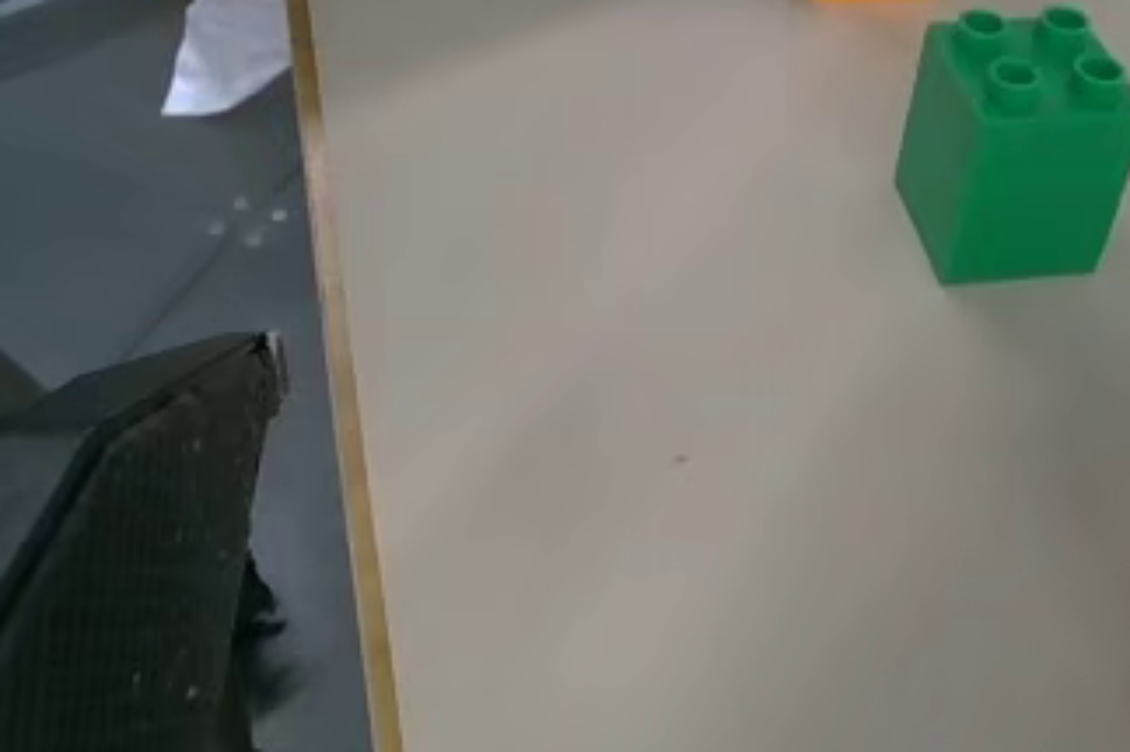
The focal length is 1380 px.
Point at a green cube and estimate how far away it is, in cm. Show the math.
Position in the image: (1026, 124)
Opposite edges: (1017, 20), (1028, 275)
Size in pixels = √((1028 - 1017)² + (275 - 20)²) = 255 px
Actual size ≈ 4.8 cm
Distance from the camera = focal length · actual size / size in pixels = 1380 · 4.8 / 255 = 26.0 cm
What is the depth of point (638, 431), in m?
0.228
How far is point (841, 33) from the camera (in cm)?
31.8
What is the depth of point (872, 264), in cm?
26.2
